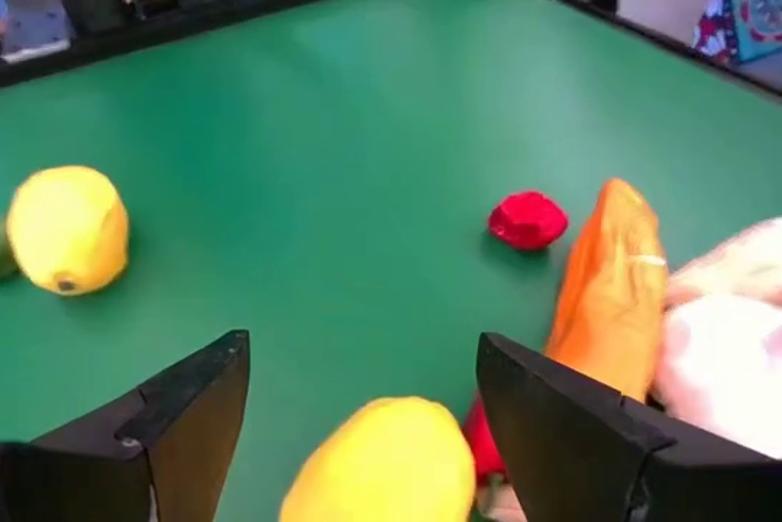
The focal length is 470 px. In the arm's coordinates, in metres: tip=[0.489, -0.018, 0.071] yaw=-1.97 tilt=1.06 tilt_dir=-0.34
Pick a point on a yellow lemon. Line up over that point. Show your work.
Yellow lemon: at (67, 215)
Spot straight below the gripper: (373, 411)
Offset right in the picture ≈ -0.130 m
Offset up in the picture ≈ 0.096 m
Picture right, in the arm's axes = (cos(yaw), sin(yaw)) = (cos(-1.97), sin(-1.97)) = (-0.389, -0.921)
Picture up, in the arm's axes = (-sin(yaw), cos(yaw)) = (0.921, -0.389)
Move = offset right · picture right + offset up · picture up = -0.130 · (-0.389, -0.921) + 0.096 · (0.921, -0.389) = (0.139, 0.082) m
Target = tip + move = (0.489, -0.018) + (0.139, 0.082) = (0.628, 0.064) m
Distance to move = √(0.139² + 0.082²) = 0.161 m
Lined up already (within 0.02 m)? 0.161 ≥ 0.02, so no
